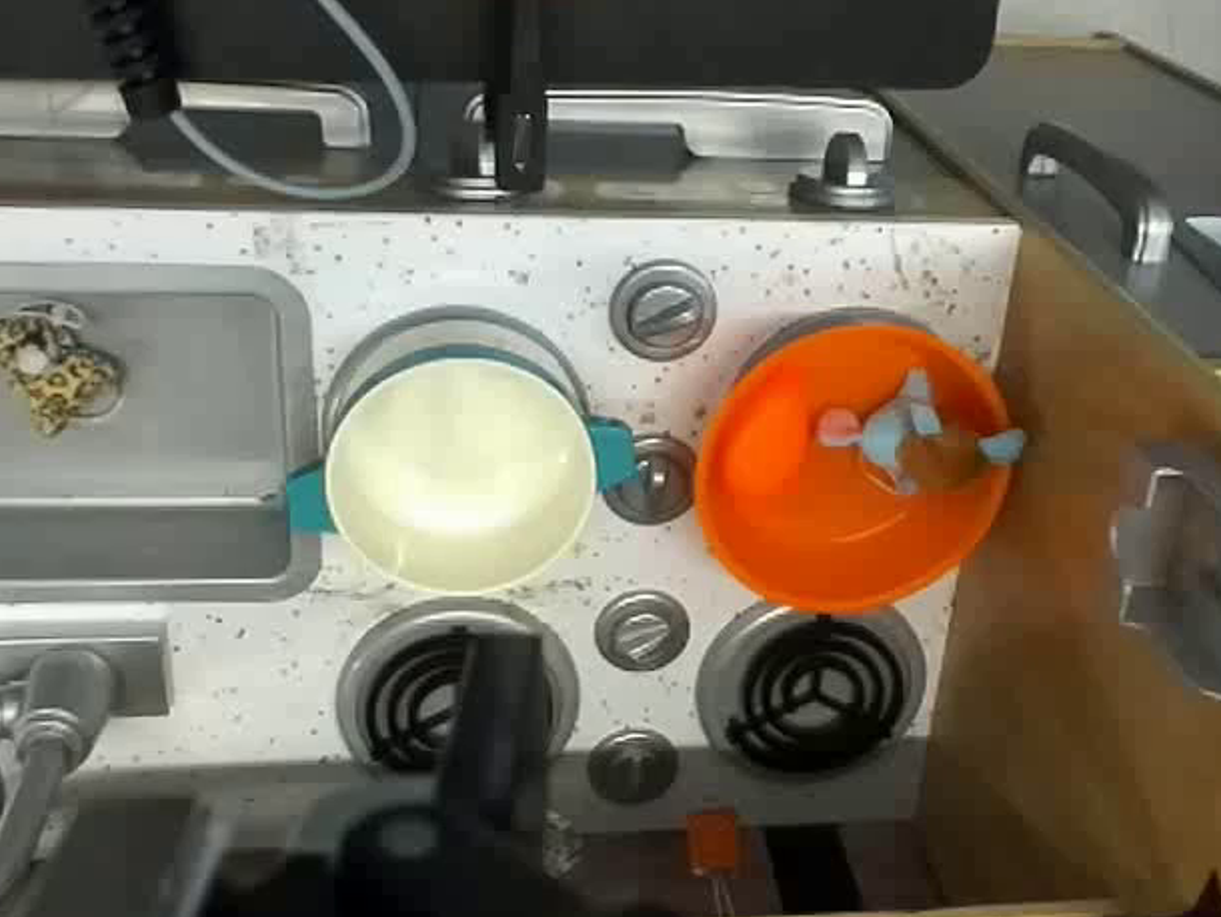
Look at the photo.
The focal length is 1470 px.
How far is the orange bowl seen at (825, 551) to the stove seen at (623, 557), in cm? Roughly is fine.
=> Approx. 11cm.
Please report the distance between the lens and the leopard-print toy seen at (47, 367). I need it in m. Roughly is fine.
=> Approx. 0.79m.
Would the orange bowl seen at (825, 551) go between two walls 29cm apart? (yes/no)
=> Yes.
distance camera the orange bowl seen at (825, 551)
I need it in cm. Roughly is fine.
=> Approx. 74cm.
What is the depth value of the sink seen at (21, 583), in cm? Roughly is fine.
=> Approx. 78cm.
